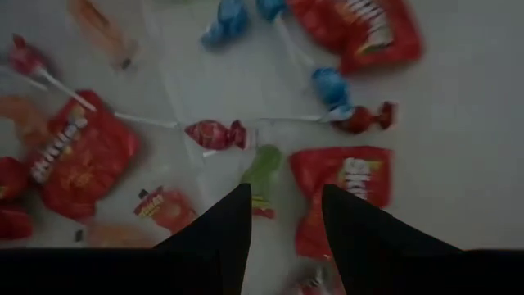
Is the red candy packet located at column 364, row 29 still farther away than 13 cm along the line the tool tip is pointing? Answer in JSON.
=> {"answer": false}
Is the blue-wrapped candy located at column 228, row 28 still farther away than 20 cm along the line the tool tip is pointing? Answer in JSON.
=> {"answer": false}
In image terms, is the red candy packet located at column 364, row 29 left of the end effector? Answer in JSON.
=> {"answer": false}
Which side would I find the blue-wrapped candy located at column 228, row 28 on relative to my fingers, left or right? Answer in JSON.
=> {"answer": "left"}
